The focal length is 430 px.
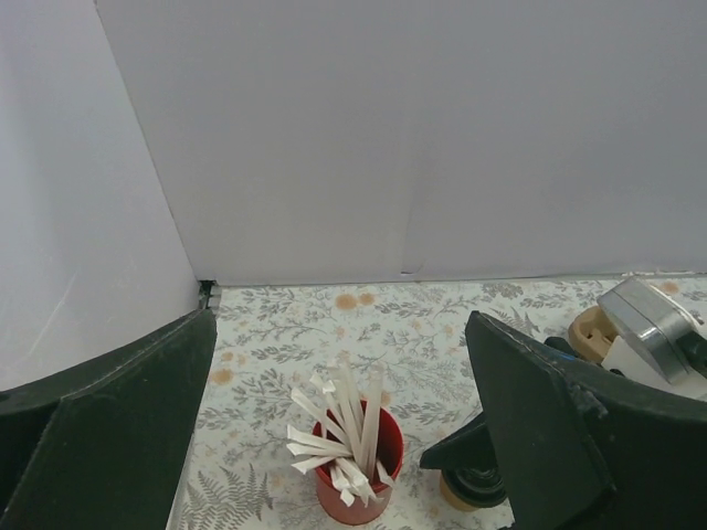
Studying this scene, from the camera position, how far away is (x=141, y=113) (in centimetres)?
60.6

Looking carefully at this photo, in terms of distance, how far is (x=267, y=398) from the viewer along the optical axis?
691 mm

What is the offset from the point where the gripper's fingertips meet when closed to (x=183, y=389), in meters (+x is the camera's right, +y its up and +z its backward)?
(-0.044, -0.016, 0.028)

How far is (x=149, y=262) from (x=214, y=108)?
0.241 m

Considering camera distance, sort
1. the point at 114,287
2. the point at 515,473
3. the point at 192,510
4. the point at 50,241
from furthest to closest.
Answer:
the point at 192,510, the point at 114,287, the point at 50,241, the point at 515,473

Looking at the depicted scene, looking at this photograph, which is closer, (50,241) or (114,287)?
(50,241)

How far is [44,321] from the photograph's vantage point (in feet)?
1.305

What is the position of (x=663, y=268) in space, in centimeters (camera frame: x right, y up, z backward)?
(66.5, 0.0, -89.3)

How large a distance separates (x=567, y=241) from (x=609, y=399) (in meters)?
0.843

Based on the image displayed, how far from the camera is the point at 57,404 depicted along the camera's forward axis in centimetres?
7.0

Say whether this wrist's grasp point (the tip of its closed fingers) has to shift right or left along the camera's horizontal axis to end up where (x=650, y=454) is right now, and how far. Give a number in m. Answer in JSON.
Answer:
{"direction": "right", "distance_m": 0.045}

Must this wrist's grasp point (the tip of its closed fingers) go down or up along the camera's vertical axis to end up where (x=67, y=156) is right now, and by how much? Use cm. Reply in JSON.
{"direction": "up", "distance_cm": 13.6}

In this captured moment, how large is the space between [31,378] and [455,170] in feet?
2.012

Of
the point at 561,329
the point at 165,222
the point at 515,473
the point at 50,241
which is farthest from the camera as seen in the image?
the point at 561,329

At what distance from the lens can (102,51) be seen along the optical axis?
524mm

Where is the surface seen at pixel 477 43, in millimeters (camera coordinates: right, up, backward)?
(175, 296, -564)

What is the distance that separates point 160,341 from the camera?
4.32 inches

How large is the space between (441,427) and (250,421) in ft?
0.962

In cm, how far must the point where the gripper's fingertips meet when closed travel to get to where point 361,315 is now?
65.8

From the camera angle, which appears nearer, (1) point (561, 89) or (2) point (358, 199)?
(1) point (561, 89)

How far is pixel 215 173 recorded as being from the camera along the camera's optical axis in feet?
2.243

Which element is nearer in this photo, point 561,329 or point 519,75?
point 519,75

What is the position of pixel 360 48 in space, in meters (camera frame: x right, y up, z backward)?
(0.021, 0.288, -0.561)

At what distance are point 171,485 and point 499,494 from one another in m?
0.499

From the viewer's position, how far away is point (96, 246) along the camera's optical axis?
1.611 feet

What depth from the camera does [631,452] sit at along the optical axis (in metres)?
0.065

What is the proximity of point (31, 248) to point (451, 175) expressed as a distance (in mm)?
574
